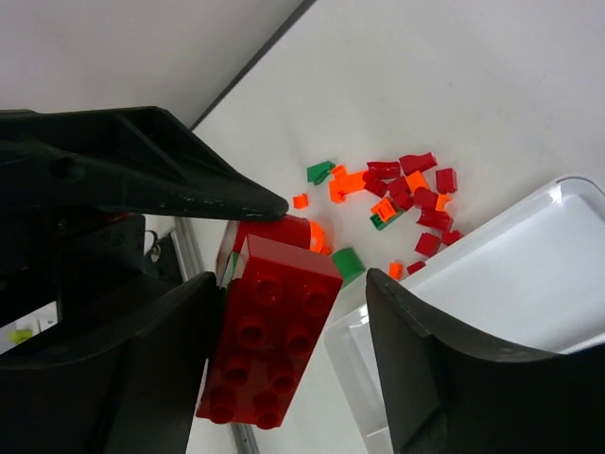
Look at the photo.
What is the remaining forward travel for the fingers to reach the green lego brick @ 347,262?
1: 0.149 m
2: 0.291 m
Answer: 1
sideways offset the green lego brick @ 347,262 vs gripper
1: left by 0.052 m
2: right by 0.052 m
Answer: 2
